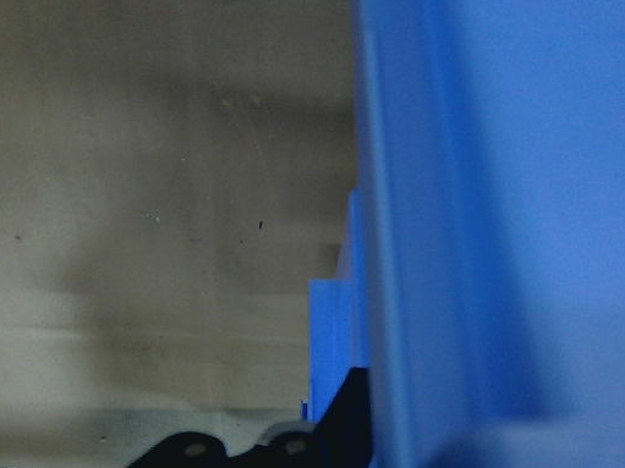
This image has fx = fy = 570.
The point at (281, 367) has a depth from the camera of 41.2 centimetres.
The point at (273, 196) is at a depth of 30.1 centimetres.
The depth of the point at (73, 282) is 34.8 centimetres.
Between the point at (104, 254) and the point at (234, 92), the object deeper in the scene is the point at (104, 254).
From the viewpoint of this photo, the point at (64, 87) is 25.7 centimetres away.
